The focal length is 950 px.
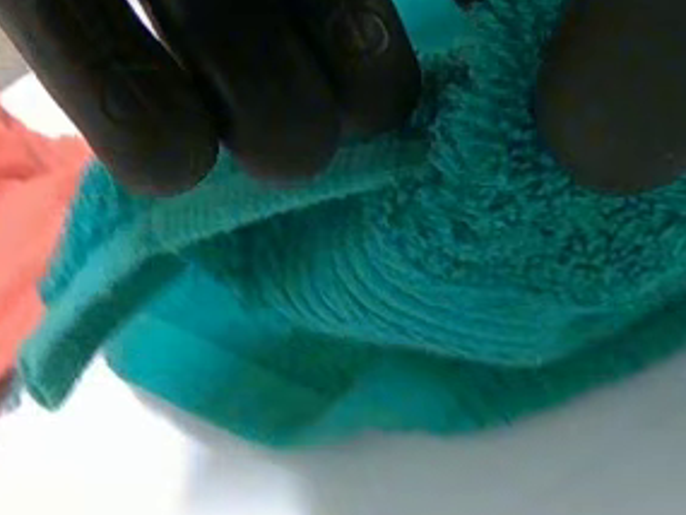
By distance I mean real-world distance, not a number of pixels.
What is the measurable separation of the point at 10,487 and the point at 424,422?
0.433ft

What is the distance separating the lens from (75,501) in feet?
0.820

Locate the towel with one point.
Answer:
(578, 234)

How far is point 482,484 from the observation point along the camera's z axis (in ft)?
0.599

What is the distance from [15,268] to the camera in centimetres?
31.8

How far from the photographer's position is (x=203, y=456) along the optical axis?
235mm

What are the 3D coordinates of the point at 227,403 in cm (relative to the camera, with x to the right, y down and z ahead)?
(-2.7, 3.4, 22.7)

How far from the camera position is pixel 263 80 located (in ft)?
0.393

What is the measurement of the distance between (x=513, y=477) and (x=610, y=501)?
2.1 cm

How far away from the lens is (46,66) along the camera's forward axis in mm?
118

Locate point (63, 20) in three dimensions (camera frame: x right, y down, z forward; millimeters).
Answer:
(-34, -29, 116)

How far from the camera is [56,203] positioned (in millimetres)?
339

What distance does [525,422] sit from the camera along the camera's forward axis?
18.7 centimetres

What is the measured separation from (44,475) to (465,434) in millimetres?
129
